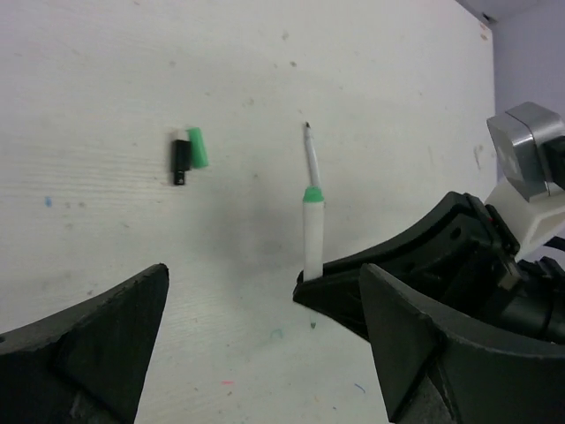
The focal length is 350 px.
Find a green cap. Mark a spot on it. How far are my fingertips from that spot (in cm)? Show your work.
Where the fingertips would meet: pixel (268, 271), depth: about 14.8 cm
Green cap: pixel (195, 134), depth: about 26.5 cm
Forward = object depth - fingertip depth = 26.5 - 14.8 = 11.7 cm
Right of the fingertips: about -6.3 cm
Down from the fingertips: about -8.6 cm
Distance = sqrt(forward^2 + right^2 + down^2) = sqrt(11.7^2 + (-6.3)^2 + (-8.6)^2) = 15.8 cm
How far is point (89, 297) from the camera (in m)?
0.225
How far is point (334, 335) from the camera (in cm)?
37.3
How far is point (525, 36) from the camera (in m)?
0.676
